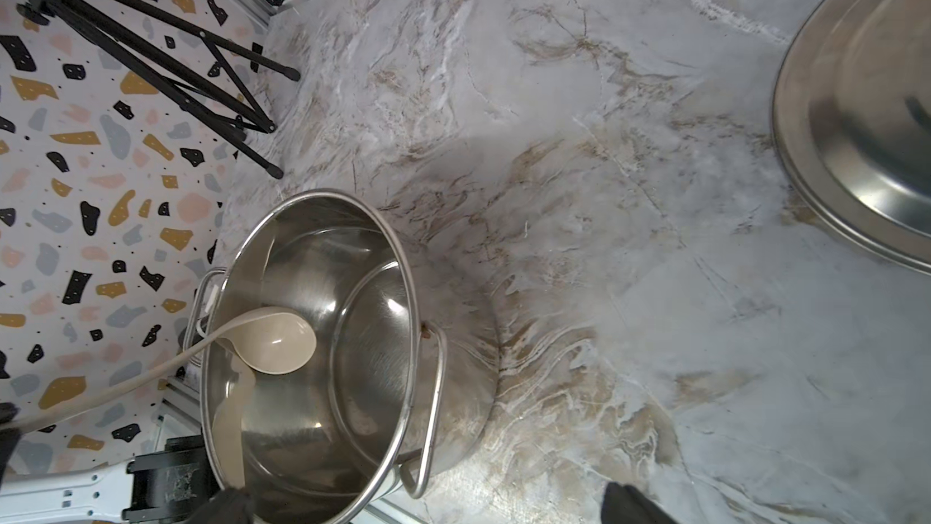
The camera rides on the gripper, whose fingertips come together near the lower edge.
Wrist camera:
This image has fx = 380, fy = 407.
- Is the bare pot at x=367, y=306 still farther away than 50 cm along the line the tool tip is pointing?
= nope
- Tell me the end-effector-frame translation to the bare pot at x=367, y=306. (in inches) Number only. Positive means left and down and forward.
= +3.4, +5.8, +14.4
